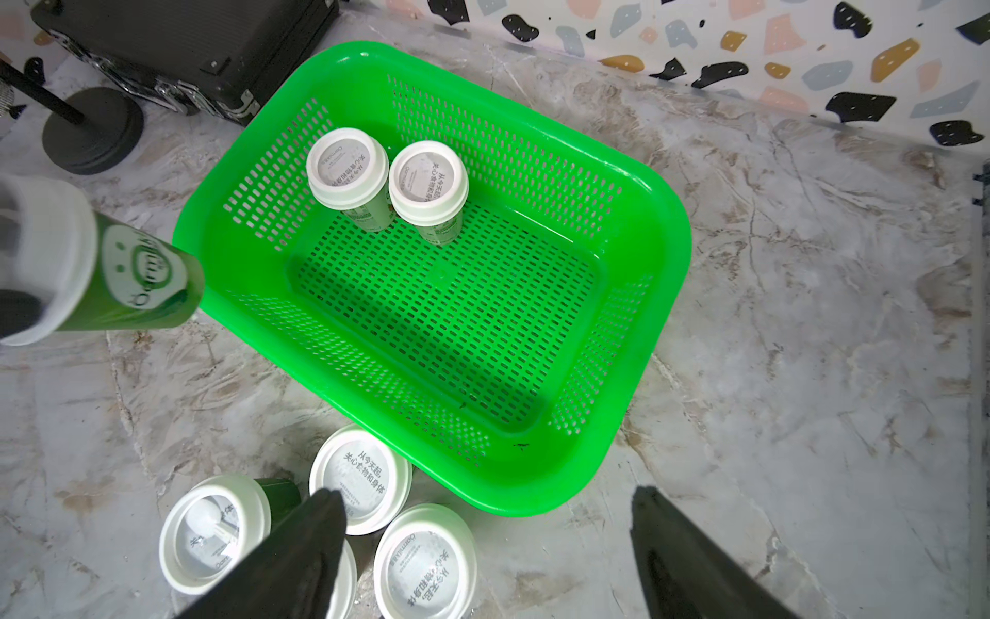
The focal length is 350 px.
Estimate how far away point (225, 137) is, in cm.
43.0
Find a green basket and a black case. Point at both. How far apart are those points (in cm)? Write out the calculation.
Green basket: pixel (479, 346), depth: about 33.9 cm
Black case: pixel (208, 54), depth: about 38.5 cm
Difference across the image: about 42.5 cm
Depth difference = 38.5 - 33.9 = 4.6 cm
Distance = sqrt(difference across the image^2 + depth difference^2) = sqrt(42.5^2 + 4.6^2) = 42.7 cm
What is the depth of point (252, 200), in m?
0.312
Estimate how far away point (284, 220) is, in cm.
34.5
